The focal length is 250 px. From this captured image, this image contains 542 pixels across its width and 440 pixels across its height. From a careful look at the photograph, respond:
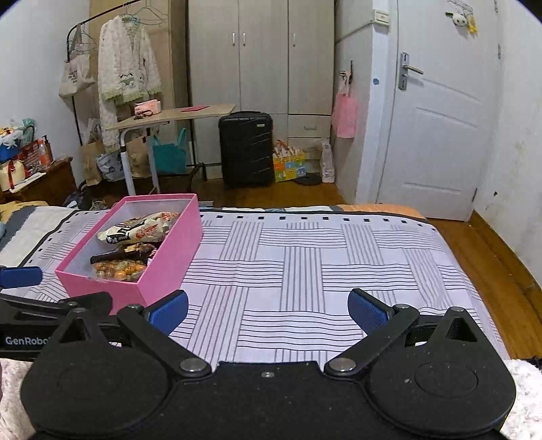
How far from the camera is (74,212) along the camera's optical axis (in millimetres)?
724

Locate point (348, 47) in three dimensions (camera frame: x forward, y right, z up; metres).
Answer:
(1.243, 0.526, 1.211)

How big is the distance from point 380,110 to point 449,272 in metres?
1.034

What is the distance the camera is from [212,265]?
1.630 ft

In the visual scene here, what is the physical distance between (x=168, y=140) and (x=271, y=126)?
32.12 inches

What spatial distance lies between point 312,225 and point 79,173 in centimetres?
191.6

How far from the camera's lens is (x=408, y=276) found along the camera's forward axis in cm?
44.3

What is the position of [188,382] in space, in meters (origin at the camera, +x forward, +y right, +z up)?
(0.050, -0.018, -0.034)

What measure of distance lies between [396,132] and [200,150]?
1335mm

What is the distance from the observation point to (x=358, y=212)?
2.156 feet

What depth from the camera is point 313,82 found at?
1571mm

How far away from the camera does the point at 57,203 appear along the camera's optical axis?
1.013 meters

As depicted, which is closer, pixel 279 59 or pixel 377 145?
pixel 377 145

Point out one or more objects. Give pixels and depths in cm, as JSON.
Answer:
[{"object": "clothes rack", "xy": [76, 115], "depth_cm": 137.5}]

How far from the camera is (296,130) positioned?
1.784 metres

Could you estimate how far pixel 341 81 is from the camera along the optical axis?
1357mm

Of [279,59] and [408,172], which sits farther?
[279,59]

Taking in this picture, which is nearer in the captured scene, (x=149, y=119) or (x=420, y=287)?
(x=420, y=287)
